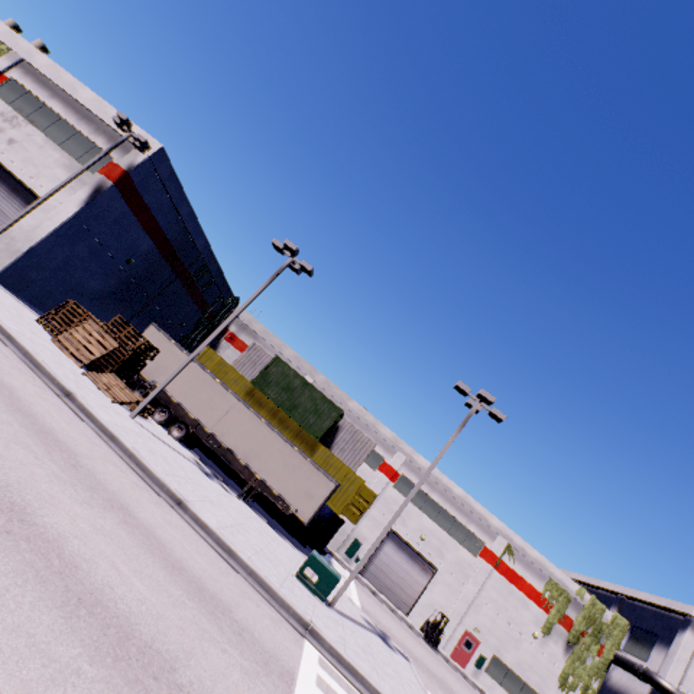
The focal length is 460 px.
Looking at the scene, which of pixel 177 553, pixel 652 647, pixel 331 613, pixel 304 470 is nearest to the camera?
pixel 177 553

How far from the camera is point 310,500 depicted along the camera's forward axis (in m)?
26.4

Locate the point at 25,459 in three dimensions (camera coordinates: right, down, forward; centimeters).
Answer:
(-589, 203, 872)

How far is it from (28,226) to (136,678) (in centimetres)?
2505

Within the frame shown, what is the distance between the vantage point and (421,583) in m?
39.5

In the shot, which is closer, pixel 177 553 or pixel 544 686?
pixel 177 553

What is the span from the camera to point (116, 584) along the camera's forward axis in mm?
7357

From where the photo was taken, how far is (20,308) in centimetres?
2173

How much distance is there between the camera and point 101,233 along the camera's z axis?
26.6m

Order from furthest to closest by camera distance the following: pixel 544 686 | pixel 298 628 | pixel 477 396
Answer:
pixel 544 686 > pixel 477 396 > pixel 298 628

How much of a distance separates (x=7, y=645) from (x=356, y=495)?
27401 millimetres

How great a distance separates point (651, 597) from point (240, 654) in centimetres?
4962

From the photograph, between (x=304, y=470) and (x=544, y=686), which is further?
(x=544, y=686)

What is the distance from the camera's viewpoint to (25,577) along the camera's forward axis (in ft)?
19.1

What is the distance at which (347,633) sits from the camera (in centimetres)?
1566

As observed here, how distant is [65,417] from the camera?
1315 centimetres

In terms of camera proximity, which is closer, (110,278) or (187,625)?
(187,625)

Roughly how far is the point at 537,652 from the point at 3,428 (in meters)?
42.7

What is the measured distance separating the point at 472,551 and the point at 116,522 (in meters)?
37.0

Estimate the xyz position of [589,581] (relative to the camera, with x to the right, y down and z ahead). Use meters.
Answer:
(28.03, 27.01, 54.06)

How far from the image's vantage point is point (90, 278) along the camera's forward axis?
1113 inches

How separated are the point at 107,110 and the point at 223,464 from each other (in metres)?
22.3

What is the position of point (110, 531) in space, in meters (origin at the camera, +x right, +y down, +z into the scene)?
(-4.39, 3.42, 8.89)
